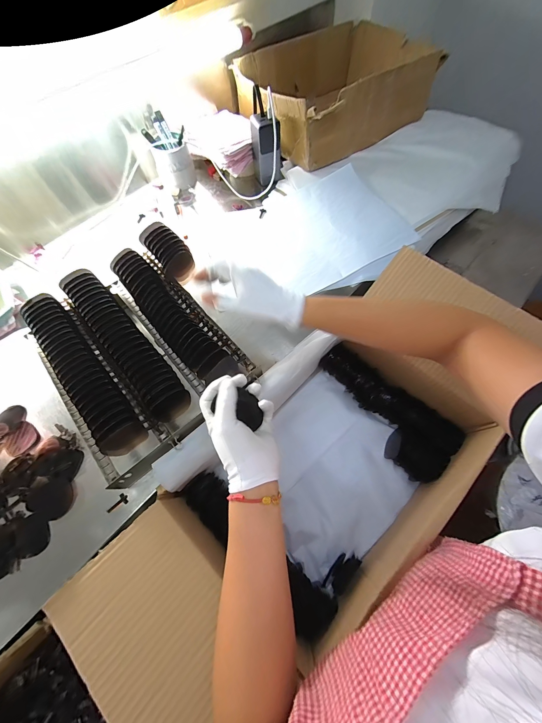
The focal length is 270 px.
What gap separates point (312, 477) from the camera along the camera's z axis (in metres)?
0.48

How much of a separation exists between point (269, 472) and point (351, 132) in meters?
0.81

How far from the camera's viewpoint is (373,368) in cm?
52.3

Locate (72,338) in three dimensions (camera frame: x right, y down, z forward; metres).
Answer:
(-0.287, -0.033, 0.396)

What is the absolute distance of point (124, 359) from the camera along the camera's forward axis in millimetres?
382

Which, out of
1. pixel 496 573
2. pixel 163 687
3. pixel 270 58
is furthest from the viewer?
pixel 270 58

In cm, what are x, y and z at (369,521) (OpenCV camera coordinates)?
(16.1, 26.2, 44.9)

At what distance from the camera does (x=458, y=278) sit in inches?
16.55

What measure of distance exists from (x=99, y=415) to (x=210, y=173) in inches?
26.58

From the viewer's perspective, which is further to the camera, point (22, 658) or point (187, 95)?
point (187, 95)

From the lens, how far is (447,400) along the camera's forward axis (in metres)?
0.44

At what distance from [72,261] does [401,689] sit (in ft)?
2.71

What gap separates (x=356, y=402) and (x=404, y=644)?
0.36 m

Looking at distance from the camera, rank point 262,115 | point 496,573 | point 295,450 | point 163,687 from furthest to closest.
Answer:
point 262,115
point 295,450
point 163,687
point 496,573

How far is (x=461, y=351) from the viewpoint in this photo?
1.007ft

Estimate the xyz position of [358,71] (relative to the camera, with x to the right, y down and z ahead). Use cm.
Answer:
(26.8, -88.3, 83.5)

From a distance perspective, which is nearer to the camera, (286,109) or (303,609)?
(303,609)

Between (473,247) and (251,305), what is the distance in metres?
0.80

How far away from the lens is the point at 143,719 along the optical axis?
272 mm

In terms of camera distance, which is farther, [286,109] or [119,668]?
[286,109]

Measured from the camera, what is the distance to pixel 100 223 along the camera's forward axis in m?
0.66

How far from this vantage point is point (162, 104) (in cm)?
70.3

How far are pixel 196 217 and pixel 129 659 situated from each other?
0.76 m
